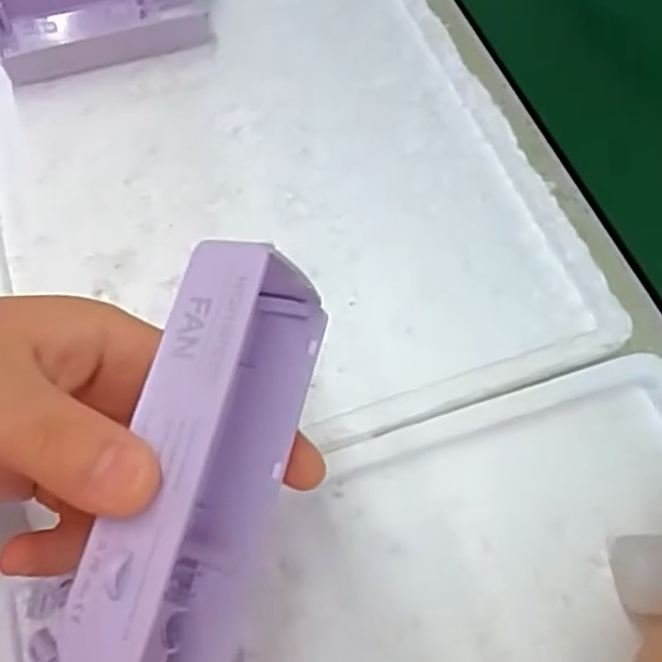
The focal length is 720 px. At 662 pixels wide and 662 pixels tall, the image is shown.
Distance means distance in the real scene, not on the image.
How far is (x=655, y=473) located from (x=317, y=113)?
214 millimetres

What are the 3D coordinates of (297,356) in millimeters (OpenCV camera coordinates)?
(-11, 6, 213)

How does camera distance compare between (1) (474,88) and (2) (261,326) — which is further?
(1) (474,88)

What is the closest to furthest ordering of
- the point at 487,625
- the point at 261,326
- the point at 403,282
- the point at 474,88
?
the point at 261,326, the point at 487,625, the point at 403,282, the point at 474,88

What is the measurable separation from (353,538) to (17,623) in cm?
12.1

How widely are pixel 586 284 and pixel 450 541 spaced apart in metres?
0.12

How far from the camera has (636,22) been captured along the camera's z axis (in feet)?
1.66

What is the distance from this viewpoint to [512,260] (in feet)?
1.08

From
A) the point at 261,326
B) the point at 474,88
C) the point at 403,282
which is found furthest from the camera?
the point at 474,88

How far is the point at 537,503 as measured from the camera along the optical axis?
0.29m

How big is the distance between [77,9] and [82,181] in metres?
0.10

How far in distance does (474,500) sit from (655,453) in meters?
0.07

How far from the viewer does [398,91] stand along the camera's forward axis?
361mm

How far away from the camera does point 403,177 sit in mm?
343

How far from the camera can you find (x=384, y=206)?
1.105 ft

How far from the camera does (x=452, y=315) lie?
1.032 ft

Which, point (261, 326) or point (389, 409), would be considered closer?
point (261, 326)

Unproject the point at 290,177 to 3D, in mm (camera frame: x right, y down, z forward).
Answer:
(-20, -76, 342)

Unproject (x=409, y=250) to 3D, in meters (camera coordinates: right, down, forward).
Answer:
(0.034, -0.038, 0.327)

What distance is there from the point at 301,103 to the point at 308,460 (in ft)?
0.68

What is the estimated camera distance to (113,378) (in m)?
0.20

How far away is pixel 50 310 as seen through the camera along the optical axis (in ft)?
0.67
